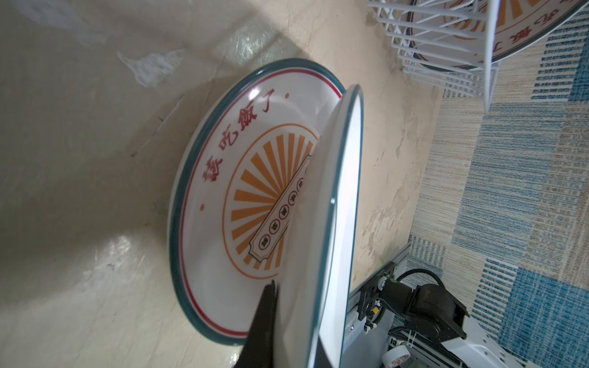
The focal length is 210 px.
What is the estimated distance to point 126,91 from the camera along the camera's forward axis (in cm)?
9.4

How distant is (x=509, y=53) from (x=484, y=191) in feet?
1.786

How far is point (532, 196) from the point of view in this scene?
22.17 inches

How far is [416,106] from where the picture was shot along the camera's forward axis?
452 millimetres

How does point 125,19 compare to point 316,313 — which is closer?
point 316,313

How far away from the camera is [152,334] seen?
0.127 meters

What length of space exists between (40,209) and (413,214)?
0.749 m

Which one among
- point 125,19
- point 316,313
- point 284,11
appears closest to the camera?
point 316,313

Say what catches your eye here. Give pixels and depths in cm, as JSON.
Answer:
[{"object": "rack", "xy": [427, 62], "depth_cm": 28.5}, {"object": "racked plate", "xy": [521, 36], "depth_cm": 21.2}]

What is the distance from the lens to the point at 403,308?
43.3 cm

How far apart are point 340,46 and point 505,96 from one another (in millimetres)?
667

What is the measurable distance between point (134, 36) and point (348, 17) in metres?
0.196

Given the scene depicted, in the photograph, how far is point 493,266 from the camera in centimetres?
61.4

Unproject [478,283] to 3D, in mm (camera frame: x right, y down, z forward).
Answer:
(533, 270, 636)

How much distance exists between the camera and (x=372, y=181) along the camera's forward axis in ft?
1.152

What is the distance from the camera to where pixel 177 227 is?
0.326 ft

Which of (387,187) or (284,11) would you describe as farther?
(387,187)

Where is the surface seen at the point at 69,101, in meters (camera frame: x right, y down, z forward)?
(-0.092, -0.031, 0.081)
